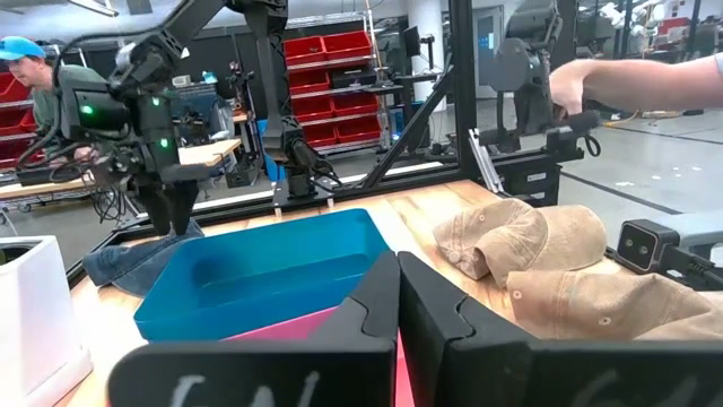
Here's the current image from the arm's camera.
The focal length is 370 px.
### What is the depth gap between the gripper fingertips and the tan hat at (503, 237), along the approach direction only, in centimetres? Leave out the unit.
27

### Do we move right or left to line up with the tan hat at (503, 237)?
right

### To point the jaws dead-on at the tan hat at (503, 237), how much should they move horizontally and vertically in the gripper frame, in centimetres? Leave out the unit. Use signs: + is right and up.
[14, -11]

